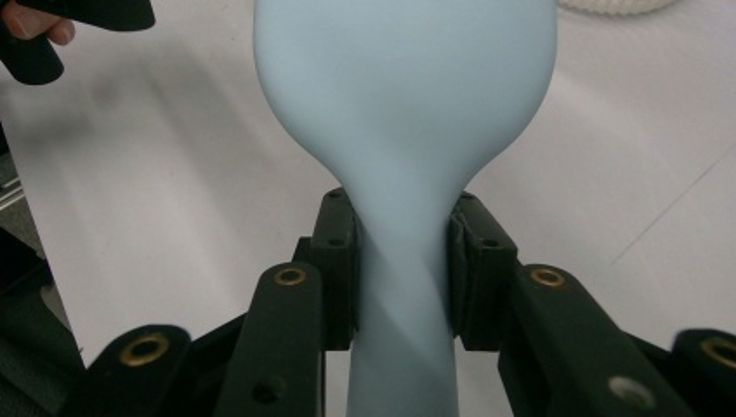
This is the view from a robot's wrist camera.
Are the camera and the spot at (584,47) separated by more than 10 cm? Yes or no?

Yes.

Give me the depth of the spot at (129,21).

Approx. 11.2 cm.

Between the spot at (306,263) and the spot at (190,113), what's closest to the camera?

The spot at (306,263).

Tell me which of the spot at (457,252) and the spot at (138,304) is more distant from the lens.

The spot at (138,304).

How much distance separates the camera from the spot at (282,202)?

Approx. 19.5 cm.

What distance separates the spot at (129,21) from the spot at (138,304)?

Approx. 12.7 cm.

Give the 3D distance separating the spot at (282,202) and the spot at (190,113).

Approx. 9.3 cm.

